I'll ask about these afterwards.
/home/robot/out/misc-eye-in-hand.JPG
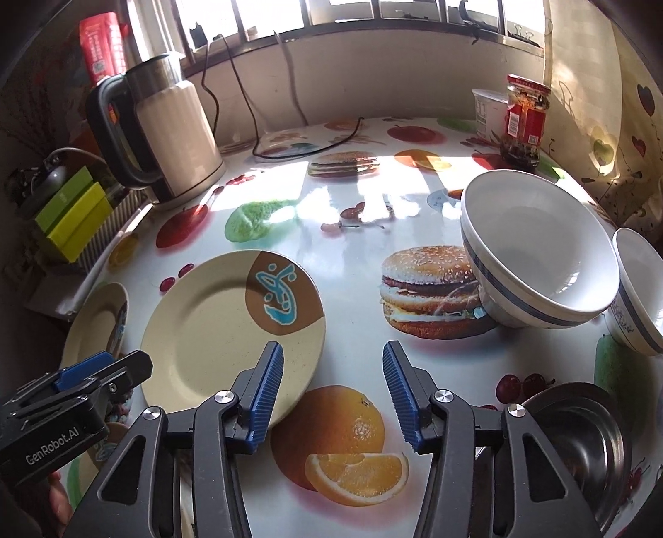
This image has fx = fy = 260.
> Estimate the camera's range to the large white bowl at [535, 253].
13.5 cm
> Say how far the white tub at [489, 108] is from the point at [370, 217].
29.5 cm
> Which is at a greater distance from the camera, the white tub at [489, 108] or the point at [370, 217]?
the white tub at [489, 108]
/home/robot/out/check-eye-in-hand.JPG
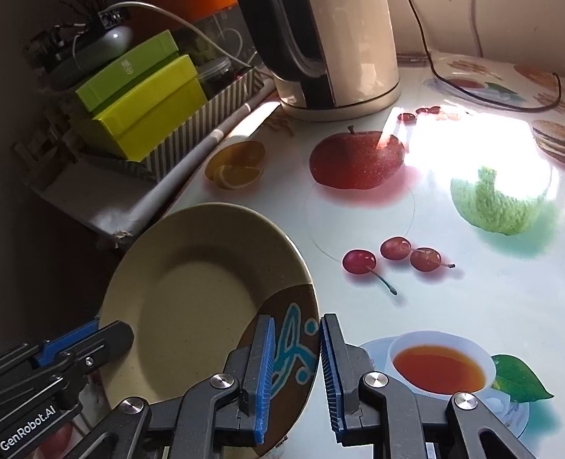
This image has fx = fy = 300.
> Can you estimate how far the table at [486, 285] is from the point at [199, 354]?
16.4 cm
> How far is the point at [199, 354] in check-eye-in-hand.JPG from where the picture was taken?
13.8 cm
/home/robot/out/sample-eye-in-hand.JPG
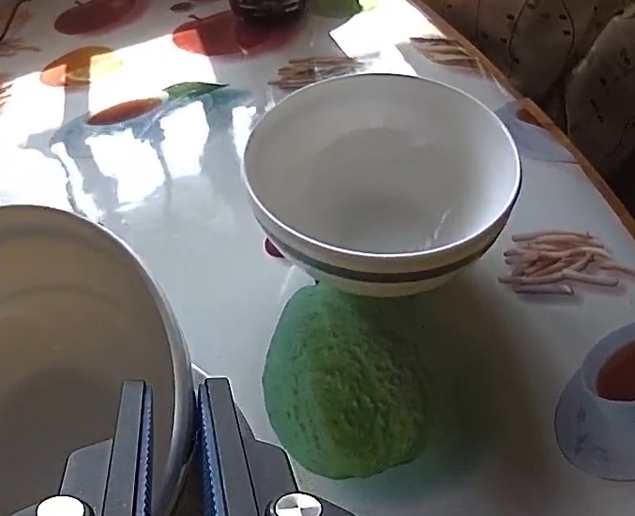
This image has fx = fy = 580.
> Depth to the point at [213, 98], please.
35.9 cm
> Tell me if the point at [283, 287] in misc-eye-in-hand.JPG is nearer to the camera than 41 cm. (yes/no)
yes
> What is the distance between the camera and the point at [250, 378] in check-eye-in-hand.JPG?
8.1 cm
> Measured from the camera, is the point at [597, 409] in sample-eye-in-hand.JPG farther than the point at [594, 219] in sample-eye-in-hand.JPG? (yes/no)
no
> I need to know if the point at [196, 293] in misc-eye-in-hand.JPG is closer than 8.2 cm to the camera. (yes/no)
no
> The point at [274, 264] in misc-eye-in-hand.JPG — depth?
18.3 cm
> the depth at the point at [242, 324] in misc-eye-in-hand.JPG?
16.6 cm
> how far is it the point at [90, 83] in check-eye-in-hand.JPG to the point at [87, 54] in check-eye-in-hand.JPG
5.6 cm
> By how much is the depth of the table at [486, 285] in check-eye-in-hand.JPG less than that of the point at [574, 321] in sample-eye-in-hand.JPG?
9.5 cm
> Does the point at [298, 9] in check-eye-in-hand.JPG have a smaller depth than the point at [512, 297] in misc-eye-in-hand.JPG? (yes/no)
no
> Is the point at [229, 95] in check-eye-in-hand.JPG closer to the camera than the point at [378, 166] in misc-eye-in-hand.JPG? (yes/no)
no
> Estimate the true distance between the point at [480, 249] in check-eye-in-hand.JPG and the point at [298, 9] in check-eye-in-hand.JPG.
22.9 cm
